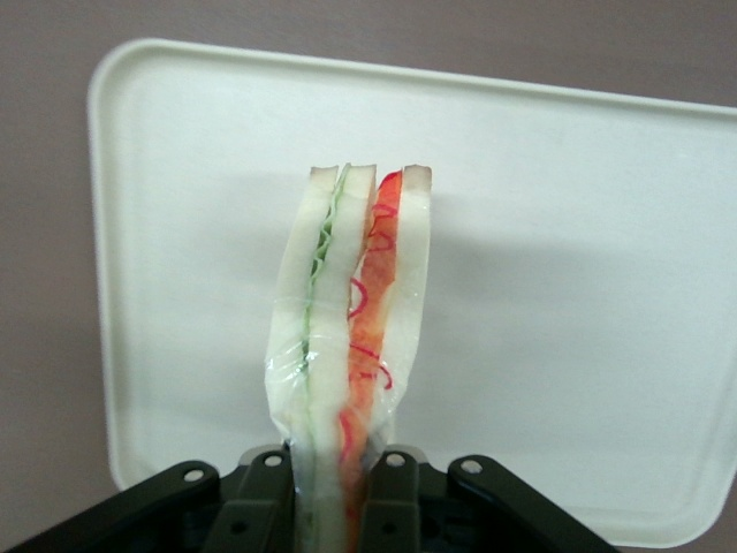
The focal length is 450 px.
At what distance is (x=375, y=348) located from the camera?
4.83 inches

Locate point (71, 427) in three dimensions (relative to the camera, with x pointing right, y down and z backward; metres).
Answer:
(-0.182, 0.089, -0.270)

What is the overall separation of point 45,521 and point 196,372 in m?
0.153

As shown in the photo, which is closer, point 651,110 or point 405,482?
point 405,482

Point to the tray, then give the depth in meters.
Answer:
(576, 229), 0.239 meters

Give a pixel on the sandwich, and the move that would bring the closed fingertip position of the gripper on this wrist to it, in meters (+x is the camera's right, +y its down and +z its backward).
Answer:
[347, 357], offset (0.006, -0.032, 0.043)

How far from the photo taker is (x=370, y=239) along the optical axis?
0.455 feet

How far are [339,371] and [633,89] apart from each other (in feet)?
0.691

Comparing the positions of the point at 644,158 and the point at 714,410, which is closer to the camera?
the point at 644,158

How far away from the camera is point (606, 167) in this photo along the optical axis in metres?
0.231

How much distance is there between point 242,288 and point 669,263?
0.236 m

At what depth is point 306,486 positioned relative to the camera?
0.358 feet

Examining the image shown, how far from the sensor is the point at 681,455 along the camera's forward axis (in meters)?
0.279

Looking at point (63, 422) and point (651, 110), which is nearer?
point (651, 110)

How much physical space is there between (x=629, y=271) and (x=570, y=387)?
7.5 cm

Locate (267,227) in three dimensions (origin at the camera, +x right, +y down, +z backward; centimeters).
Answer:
(-5.5, -2.9, -23.6)

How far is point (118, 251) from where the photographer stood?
23.8cm

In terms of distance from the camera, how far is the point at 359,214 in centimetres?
14.2

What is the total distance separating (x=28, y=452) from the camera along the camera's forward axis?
10.79 inches
